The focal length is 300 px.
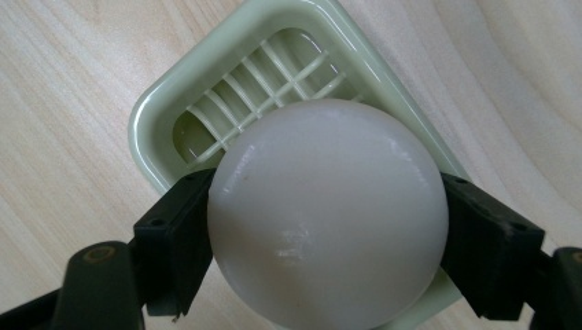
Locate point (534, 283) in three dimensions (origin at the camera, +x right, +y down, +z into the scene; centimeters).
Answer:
(5.3, 2.6, 6.5)

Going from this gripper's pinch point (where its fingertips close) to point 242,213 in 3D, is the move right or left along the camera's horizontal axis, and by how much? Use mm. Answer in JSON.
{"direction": "left", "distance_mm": 21}

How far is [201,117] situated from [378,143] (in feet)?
0.239

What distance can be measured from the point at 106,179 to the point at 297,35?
4.17 inches

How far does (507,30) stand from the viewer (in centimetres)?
11.6

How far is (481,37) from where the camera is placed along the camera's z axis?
11.7 centimetres

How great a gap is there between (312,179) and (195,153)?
6.5cm

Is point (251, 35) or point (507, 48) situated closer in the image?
point (251, 35)

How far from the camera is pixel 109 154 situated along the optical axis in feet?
0.439

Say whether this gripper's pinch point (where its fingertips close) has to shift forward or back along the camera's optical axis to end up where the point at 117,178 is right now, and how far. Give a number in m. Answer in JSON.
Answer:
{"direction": "forward", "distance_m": 0.023}

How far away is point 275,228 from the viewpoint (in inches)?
2.97

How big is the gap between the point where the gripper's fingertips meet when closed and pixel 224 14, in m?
0.077

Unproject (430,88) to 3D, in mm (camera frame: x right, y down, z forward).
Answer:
(57, -31, 121)

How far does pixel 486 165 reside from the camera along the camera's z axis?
12.5cm

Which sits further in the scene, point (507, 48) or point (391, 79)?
point (507, 48)

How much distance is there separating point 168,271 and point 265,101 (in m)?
0.069

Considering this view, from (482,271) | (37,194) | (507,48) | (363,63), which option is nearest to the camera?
(482,271)

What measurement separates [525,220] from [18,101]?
0.624 feet

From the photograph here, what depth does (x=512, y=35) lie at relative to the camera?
116 mm

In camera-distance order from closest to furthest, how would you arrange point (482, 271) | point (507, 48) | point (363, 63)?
point (482, 271) → point (363, 63) → point (507, 48)

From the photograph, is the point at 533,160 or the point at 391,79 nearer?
the point at 391,79

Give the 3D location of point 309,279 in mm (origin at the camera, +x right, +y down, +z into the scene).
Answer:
(5, 30, 77)

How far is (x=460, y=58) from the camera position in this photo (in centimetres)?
11.8

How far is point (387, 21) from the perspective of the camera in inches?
4.62

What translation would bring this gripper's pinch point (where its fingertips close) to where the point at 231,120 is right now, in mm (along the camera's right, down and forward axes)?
(-32, -24, 6)

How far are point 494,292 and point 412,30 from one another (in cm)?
9.6

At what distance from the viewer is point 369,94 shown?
9.8 centimetres
